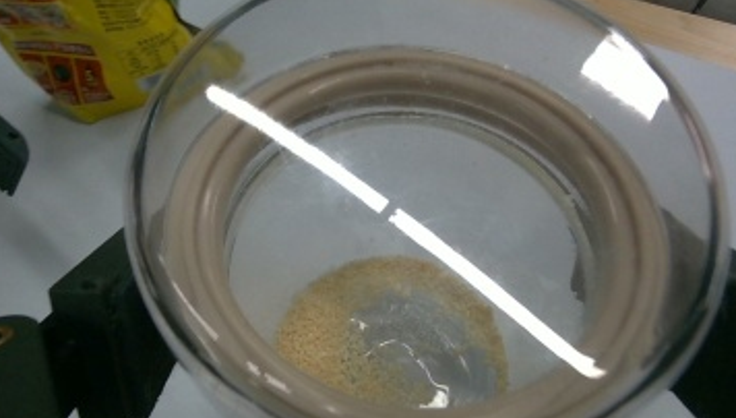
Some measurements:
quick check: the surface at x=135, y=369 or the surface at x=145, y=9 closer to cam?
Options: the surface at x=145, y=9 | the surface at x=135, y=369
the surface at x=135, y=369
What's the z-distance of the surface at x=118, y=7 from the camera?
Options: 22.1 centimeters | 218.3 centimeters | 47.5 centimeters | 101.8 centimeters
22.1 centimeters
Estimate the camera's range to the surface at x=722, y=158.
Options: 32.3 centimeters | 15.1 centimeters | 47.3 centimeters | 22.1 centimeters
22.1 centimeters
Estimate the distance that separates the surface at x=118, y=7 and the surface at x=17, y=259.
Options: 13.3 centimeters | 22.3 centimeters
13.3 centimeters
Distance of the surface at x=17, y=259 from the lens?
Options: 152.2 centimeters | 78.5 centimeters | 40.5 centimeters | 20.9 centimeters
20.9 centimeters
